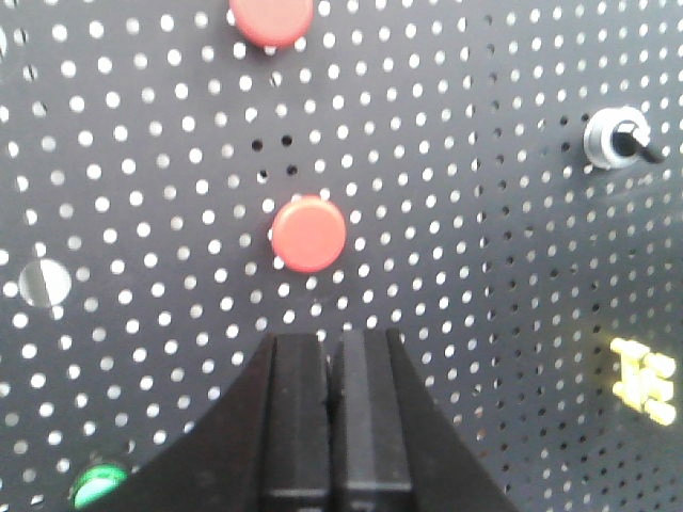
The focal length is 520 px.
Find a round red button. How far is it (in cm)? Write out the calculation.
Position in the image: (310, 226)
Endpoints: (309, 196), (309, 272)
Span in pixels = 272 - 196 = 76 px
Real span ≈ 3.9 cm
Depth = focal length × real span / span in pixels = 520 × 3.9 / 76 = 26.7 cm
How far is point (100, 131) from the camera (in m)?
0.252
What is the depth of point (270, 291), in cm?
28.7
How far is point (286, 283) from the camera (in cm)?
28.9
